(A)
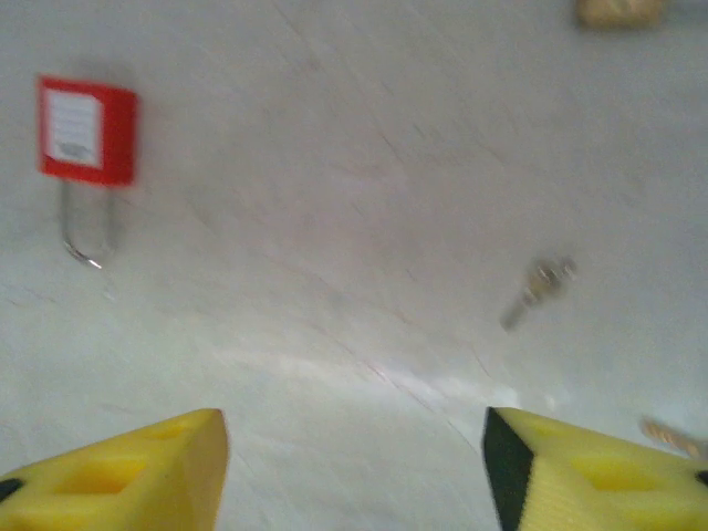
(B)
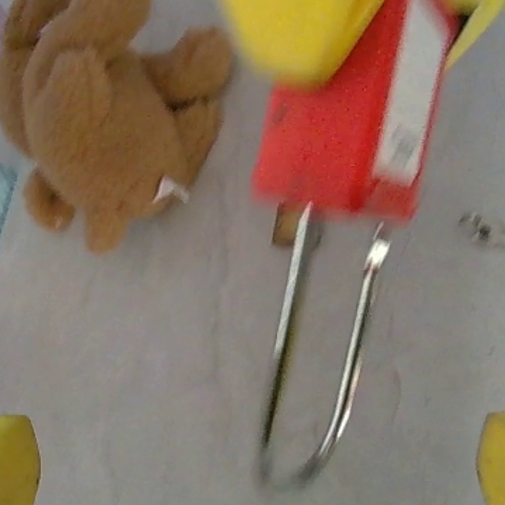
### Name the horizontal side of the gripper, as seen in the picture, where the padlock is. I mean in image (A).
left

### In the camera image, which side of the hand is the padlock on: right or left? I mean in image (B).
right

